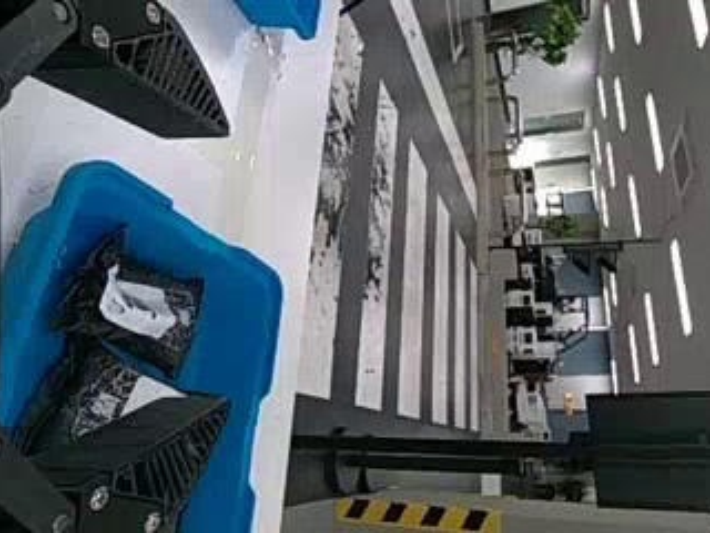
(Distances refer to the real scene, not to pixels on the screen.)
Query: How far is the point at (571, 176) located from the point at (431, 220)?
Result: about 5.73 m
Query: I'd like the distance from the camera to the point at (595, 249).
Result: about 6.68 m
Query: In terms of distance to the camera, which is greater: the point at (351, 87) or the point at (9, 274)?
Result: the point at (351, 87)
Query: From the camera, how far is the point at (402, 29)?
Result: about 4.05 m
